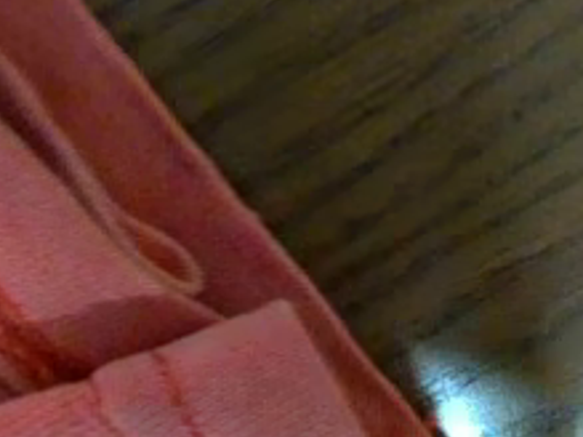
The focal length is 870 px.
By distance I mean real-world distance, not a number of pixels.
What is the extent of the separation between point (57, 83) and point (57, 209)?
12 millimetres

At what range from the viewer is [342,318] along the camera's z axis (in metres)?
0.094

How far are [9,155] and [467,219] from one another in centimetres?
4.6

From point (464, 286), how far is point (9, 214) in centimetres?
4.7

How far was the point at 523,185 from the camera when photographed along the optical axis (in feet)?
0.292

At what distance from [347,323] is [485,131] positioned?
0.082ft

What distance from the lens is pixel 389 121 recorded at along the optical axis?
8.7 centimetres

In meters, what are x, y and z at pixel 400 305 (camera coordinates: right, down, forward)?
(0.012, 0.009, 0.093)

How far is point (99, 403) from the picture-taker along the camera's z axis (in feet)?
0.277

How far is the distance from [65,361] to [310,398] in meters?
0.025

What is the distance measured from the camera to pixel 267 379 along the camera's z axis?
86 mm

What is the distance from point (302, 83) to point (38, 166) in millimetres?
27

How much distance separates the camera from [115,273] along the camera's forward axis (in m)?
0.087

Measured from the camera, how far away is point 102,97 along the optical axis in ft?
0.280

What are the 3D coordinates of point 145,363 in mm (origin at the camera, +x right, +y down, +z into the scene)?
(-14, 14, 85)

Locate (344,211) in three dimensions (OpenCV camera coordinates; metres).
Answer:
(0.006, -0.001, 0.090)

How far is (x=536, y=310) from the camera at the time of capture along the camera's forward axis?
93 mm

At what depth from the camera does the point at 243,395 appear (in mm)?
86
